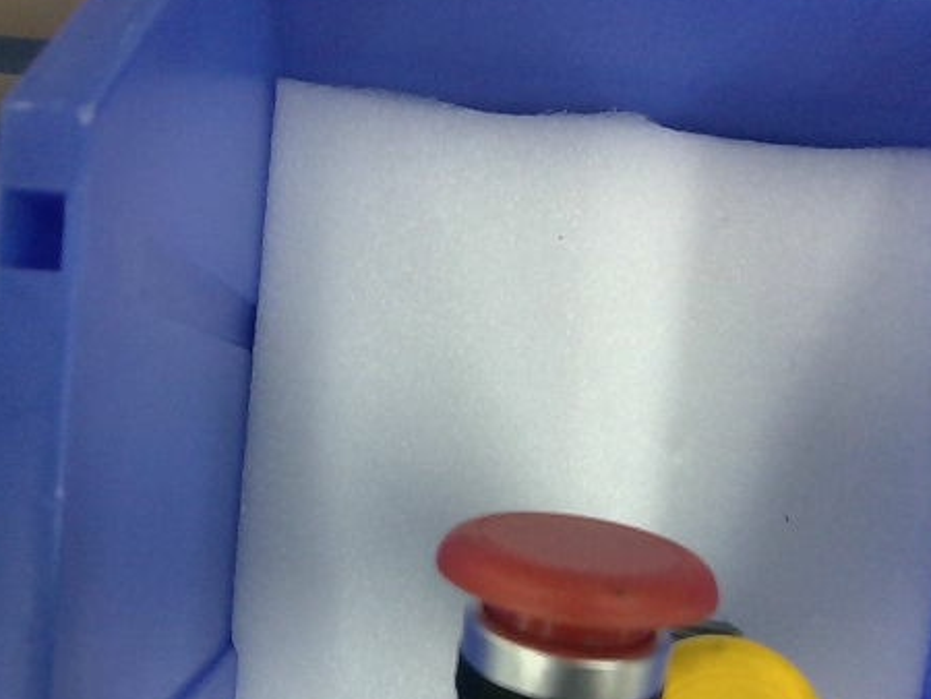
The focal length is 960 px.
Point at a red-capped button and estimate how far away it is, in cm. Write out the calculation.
Position in the image: (567, 584)
Edges: (446, 576), (717, 593)
Apparent size = √((717 - 446)² + (593 - 576)²) = 272 px
Real size ≈ 4.0 cm
Distance = focal length · real size / apparent size = 960 · 4.0 / 272 = 14.1 cm
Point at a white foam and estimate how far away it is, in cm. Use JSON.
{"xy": [623, 319], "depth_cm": 23.4}
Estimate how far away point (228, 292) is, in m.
0.20
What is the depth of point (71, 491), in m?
0.13
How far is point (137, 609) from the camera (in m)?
0.16
